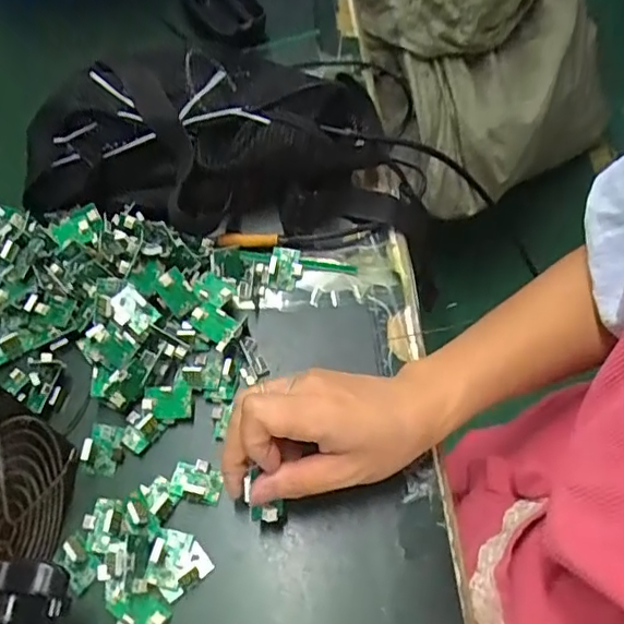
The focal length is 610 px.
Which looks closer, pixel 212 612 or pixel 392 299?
pixel 212 612

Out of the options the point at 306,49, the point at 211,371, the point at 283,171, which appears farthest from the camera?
the point at 306,49

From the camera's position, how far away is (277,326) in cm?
44.3

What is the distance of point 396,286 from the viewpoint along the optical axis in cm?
43.7

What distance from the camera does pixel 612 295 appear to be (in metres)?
0.357

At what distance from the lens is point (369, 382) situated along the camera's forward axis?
35.2cm

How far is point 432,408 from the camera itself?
1.145 ft

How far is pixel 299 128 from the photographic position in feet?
1.414

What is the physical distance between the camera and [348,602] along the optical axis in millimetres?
341

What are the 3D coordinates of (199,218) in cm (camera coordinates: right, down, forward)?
(-8.5, -7.1, 46.2)

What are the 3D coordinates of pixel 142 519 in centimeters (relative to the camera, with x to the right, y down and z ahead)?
(-9.8, 12.0, 35.2)

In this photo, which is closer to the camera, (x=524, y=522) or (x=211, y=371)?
(x=524, y=522)

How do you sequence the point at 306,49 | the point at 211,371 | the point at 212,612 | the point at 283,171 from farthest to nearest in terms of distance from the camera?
the point at 306,49, the point at 283,171, the point at 211,371, the point at 212,612

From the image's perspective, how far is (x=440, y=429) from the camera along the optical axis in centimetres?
34.9

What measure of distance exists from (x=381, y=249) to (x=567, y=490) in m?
0.211

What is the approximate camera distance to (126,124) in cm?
43.9

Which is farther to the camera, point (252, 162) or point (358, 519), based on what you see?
point (252, 162)

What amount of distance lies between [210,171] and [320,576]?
0.282 meters

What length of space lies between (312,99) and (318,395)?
0.219m

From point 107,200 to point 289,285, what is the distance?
0.152 meters

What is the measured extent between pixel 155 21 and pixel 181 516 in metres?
0.363

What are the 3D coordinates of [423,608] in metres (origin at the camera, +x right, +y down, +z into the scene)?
(0.062, 0.164, 0.339)

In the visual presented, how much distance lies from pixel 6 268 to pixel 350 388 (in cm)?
26.8
